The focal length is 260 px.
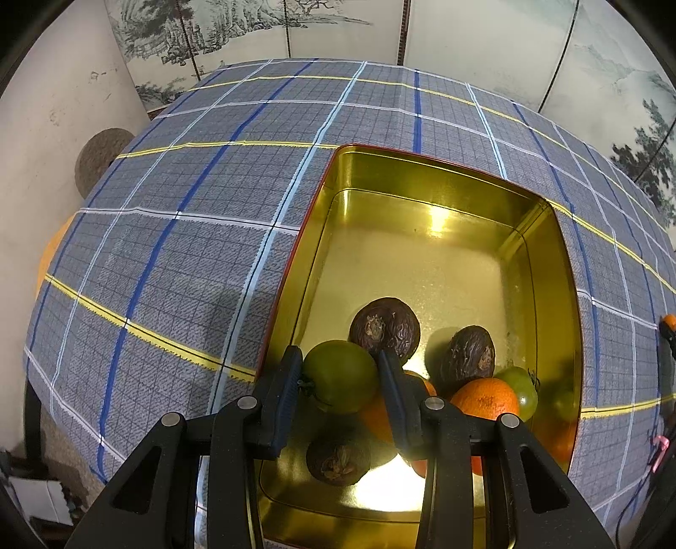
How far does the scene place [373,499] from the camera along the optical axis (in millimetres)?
114

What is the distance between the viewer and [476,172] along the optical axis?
0.157 metres

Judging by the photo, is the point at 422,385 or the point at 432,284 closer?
the point at 422,385

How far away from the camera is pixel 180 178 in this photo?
0.737 feet

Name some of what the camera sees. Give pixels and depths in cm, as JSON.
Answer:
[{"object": "orange tangerine", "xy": [486, 399], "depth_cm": 9.7}, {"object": "round green fruit", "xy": [340, 376], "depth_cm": 9.6}, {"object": "gold-lined rectangular metal tin", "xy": [427, 178], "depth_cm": 17.4}]

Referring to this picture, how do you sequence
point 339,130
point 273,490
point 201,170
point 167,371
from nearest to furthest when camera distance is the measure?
point 273,490 < point 167,371 < point 201,170 < point 339,130

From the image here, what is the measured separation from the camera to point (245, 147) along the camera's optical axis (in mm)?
239

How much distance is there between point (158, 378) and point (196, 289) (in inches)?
2.85

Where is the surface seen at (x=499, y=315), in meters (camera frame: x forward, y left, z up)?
(0.162, -0.116, -0.021)

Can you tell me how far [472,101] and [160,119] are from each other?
0.535 metres

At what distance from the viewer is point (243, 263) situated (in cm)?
18.0

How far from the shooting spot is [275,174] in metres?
0.218

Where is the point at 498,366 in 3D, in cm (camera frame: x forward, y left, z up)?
(14.6, -10.8, -5.5)

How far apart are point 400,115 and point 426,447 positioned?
33.7 centimetres

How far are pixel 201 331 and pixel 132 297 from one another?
0.083m

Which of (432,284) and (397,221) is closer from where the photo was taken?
(432,284)

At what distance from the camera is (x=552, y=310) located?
0.454 feet

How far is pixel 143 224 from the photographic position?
0.199 m
